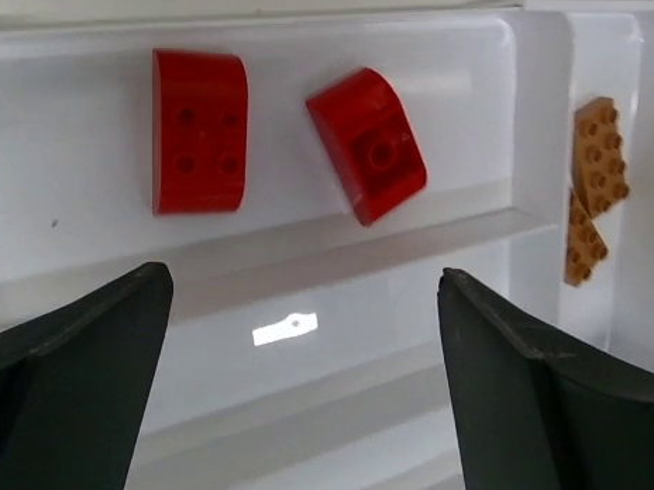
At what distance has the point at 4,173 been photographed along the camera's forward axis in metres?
0.187

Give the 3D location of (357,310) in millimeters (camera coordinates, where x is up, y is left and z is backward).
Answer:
(-31, -15, -270)

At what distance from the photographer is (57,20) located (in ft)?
0.597

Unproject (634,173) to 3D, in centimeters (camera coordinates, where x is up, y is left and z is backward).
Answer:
(4.3, -18.5, -33.1)

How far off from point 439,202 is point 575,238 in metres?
0.096

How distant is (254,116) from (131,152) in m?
0.050

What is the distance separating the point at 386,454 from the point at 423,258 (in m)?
0.119

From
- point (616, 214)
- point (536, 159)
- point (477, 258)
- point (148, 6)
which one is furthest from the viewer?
point (616, 214)

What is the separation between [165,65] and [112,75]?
0.022m

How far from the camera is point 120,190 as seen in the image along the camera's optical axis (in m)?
0.206

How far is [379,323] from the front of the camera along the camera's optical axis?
279 mm

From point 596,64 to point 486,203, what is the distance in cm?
10.1

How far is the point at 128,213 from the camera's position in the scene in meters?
0.210

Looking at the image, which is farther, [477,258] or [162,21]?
[477,258]

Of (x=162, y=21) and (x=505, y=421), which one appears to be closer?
(x=505, y=421)

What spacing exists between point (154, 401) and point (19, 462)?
0.541 feet

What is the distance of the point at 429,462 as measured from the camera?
0.326 meters

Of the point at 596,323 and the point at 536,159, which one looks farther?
the point at 596,323

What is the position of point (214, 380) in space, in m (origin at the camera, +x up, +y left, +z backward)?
(-0.060, 0.050, -0.247)

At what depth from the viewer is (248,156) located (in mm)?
224

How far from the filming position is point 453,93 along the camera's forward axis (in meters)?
0.259

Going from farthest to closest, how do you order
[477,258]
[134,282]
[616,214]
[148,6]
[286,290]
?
[616,214] → [477,258] → [286,290] → [148,6] → [134,282]

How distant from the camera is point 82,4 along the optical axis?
0.604ft
